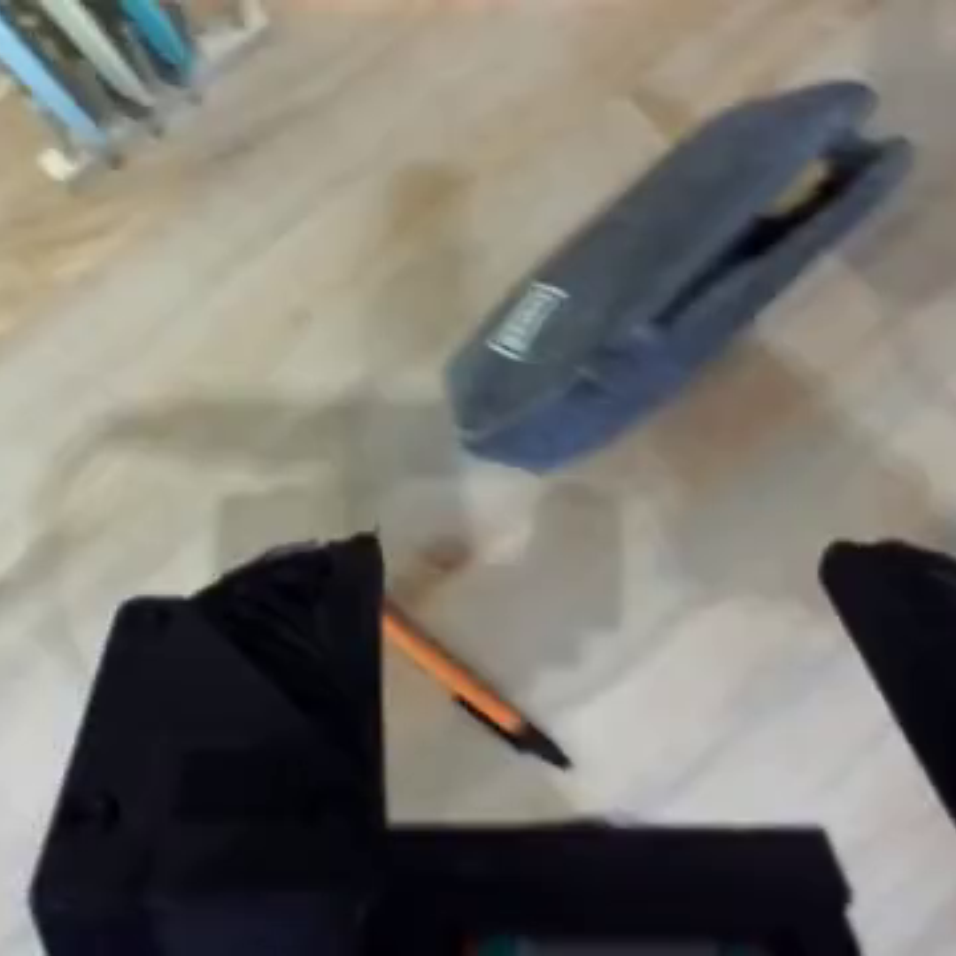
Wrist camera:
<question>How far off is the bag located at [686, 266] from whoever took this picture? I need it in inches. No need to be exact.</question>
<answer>about 15 in</answer>
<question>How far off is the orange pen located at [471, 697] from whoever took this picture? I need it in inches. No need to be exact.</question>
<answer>about 18 in</answer>
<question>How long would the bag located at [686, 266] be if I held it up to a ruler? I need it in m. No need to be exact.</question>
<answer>about 0.23 m</answer>
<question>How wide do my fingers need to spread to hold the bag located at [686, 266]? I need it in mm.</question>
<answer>about 84 mm</answer>
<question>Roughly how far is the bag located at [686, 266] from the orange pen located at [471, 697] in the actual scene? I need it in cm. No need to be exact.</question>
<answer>about 22 cm</answer>
